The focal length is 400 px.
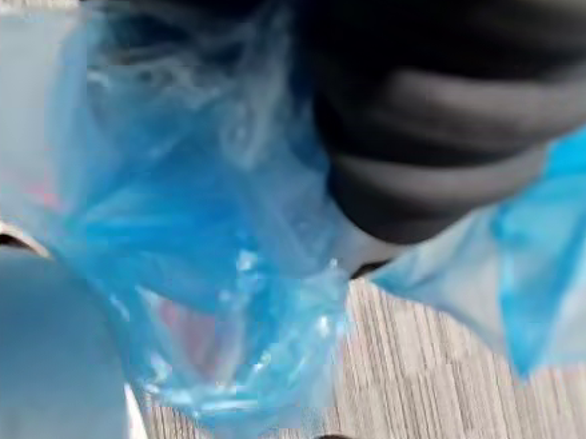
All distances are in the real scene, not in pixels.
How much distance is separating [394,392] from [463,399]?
6.16 inches

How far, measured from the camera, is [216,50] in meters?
0.068

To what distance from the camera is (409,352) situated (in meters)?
0.712

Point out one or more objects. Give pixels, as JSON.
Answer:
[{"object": "bag", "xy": [192, 243]}]

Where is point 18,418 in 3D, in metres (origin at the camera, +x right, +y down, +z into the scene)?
(-0.082, 0.059, 0.114)

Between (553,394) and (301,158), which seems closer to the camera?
(301,158)

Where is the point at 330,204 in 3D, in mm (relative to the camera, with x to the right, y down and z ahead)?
(7, -3, 71)

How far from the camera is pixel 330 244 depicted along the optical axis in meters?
0.076

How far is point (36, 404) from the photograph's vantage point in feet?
0.361

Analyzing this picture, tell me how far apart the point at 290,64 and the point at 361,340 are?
2.173 ft

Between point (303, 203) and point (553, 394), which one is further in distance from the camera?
point (553, 394)

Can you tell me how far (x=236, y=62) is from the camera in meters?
0.067

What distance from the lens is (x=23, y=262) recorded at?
118 mm

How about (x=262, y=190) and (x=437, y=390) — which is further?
(x=437, y=390)

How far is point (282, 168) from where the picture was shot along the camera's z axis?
2.78 inches

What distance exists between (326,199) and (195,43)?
0.035 metres

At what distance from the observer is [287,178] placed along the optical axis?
71mm

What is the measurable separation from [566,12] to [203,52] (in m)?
0.051
